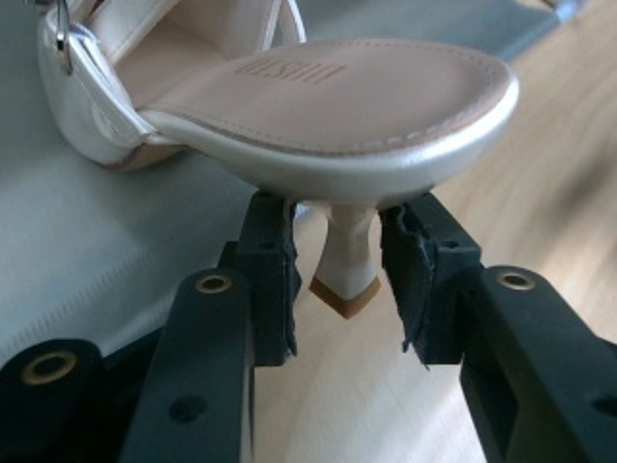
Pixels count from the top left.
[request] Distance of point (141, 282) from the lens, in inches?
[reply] 6.2 inches
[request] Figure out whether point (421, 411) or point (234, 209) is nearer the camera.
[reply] point (421, 411)
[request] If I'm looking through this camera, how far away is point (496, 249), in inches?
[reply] 7.6 inches
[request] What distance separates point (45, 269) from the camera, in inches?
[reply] 6.1 inches
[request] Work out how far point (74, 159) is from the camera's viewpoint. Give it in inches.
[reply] 7.0 inches
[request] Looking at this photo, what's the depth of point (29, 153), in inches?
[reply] 6.9 inches
